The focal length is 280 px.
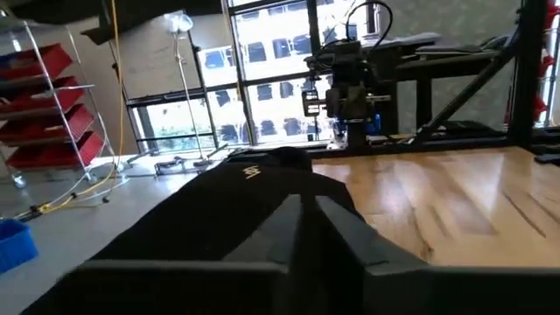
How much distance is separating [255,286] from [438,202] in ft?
1.620

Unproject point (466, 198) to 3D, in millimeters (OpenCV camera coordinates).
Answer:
(296, 61, 451)

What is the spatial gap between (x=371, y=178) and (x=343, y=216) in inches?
20.92

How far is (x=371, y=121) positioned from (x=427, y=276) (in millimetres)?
720

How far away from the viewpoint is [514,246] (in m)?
0.333

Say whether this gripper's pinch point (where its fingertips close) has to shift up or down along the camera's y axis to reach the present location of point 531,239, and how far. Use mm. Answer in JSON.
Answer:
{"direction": "down", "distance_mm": 76}

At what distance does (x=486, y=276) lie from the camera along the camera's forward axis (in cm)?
3.5

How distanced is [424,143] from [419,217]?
0.332 metres

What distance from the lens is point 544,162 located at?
0.518 metres

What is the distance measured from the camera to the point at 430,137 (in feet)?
2.339

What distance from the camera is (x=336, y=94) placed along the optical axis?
60.5 cm

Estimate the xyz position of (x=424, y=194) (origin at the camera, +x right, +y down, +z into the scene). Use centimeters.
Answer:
(24.5, 5.9, 48.6)

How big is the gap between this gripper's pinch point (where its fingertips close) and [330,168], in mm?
587

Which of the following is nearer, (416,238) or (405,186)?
(416,238)

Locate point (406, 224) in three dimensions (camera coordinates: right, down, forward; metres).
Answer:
(0.181, 0.093, 0.412)

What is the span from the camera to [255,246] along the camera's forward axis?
66 millimetres

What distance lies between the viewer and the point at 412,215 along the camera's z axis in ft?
1.414

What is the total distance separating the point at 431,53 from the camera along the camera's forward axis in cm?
111.1

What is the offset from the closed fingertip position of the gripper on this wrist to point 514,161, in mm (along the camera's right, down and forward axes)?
(446, -17, 441)

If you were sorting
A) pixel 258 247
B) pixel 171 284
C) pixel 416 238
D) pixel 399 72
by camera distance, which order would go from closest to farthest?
pixel 171 284 < pixel 258 247 < pixel 416 238 < pixel 399 72

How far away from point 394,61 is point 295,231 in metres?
1.223

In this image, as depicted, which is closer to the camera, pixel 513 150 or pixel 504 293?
pixel 504 293

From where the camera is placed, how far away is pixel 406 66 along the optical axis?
3.664ft

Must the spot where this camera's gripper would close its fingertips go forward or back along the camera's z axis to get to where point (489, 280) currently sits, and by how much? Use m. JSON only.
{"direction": "back", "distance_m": 0.075}

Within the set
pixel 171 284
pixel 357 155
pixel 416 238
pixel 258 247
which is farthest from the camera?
pixel 357 155

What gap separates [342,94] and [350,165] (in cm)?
17.3

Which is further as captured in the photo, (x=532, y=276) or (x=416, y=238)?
(x=416, y=238)
